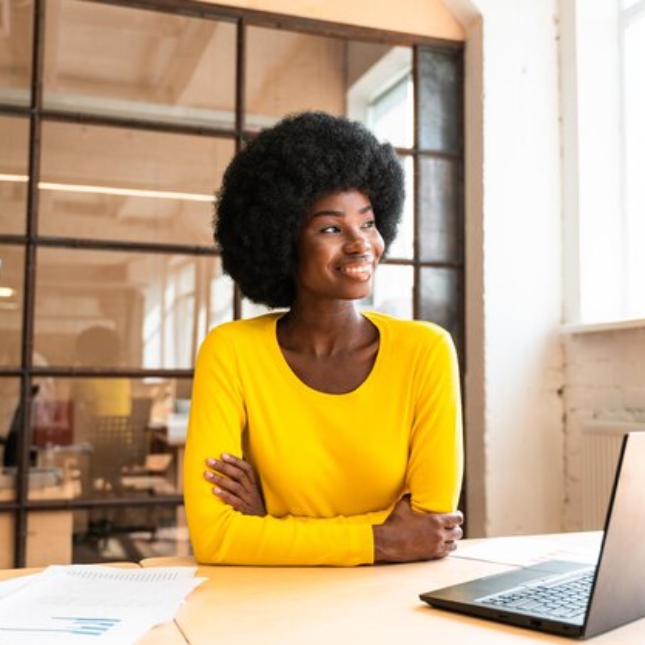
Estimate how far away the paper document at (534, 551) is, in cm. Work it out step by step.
Opposite edges: (454, 553), (599, 547)
Real span ~ 23.8 cm
Span in pixels = sqrt((599 - 454)**2 + (553 - 547)**2) = 145 px
Focal length ~ 840 px
Distance from the camera = focal length * real span / span in pixels = 840 * 23.8 / 145 = 137.9 cm
